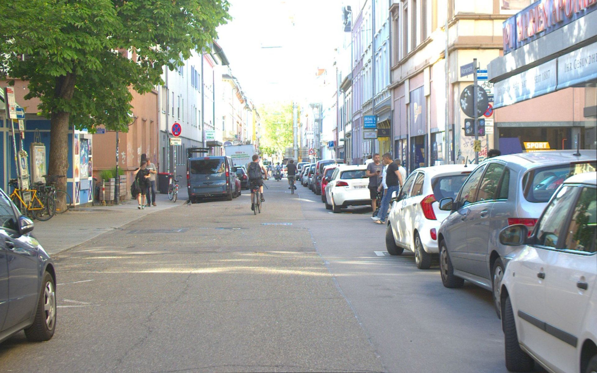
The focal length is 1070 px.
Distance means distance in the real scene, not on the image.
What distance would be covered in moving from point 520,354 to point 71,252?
42.6 ft

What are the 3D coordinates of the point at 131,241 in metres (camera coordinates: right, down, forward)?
(-3.28, 1.17, 21.26)

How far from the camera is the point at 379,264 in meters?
16.1

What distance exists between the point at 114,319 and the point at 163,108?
42.9 m

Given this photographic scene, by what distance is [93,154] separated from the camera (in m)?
36.1

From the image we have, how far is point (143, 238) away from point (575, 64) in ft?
34.5

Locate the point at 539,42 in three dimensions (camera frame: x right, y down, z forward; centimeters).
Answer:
(388, -222, 1698)

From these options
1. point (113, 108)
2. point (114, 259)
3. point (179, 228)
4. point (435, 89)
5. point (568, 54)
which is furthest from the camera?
point (435, 89)

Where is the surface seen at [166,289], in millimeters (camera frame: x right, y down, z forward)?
(-1573, 1286, 12919)

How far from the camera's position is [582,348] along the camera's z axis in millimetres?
5626

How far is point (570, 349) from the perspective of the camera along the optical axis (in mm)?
6022

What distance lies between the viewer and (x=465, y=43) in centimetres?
3248

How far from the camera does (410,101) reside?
155 feet

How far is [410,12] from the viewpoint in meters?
47.3

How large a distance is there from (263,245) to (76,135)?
14.1 metres

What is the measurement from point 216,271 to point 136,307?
350cm

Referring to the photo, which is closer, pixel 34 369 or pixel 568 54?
pixel 34 369

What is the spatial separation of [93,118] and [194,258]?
52.9 feet

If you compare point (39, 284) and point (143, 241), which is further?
point (143, 241)

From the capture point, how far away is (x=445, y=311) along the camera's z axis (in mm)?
11095

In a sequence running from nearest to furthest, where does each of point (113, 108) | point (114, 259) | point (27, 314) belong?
point (27, 314) → point (114, 259) → point (113, 108)

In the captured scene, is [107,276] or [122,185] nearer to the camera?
[107,276]

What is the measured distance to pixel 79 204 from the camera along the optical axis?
31164 mm
